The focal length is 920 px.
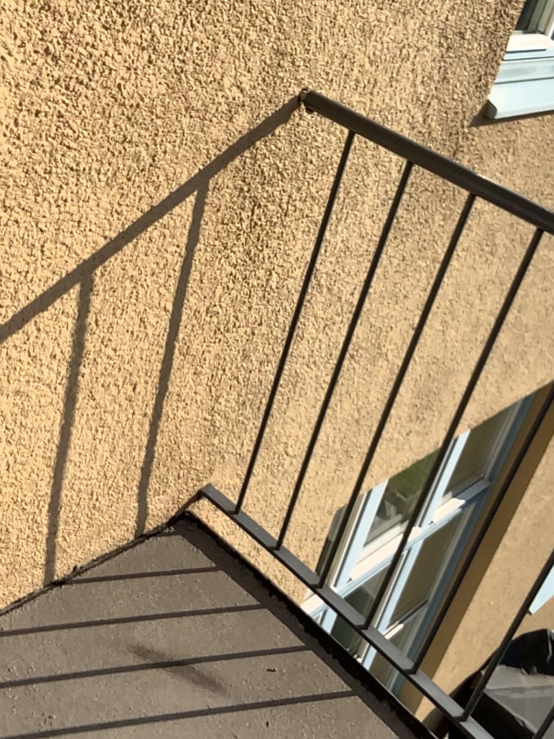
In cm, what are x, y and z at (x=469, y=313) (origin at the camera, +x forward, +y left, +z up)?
(271, -57, 17)

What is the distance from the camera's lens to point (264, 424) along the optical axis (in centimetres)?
222

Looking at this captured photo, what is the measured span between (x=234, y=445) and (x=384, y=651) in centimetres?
57

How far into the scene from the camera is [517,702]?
5.96ft

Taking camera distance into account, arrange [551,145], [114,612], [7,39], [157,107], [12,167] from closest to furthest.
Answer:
[7,39]
[12,167]
[157,107]
[114,612]
[551,145]

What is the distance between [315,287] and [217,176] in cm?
52

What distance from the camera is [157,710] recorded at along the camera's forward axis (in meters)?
1.73

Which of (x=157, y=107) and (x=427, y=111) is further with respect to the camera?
(x=427, y=111)

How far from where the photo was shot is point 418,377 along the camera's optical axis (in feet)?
9.56

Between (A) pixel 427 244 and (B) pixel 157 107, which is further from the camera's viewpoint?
(A) pixel 427 244

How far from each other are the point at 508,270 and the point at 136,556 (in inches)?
54.1

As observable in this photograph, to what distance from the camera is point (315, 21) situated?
5.16ft

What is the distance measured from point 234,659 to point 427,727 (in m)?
0.40

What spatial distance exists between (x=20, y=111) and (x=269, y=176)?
0.59m

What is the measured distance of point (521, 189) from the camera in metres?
2.42

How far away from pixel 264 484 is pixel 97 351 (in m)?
0.87

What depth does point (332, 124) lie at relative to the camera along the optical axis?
1.79 m

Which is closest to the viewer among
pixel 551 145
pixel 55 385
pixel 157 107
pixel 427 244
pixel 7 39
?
pixel 7 39

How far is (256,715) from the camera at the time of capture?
177 cm

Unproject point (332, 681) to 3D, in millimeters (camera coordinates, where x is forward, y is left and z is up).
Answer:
(1875, -112, -622)

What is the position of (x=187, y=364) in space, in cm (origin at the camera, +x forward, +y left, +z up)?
(185, 18, 1)

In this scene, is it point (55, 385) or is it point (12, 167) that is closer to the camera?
point (12, 167)

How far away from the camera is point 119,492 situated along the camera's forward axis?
1.93 m
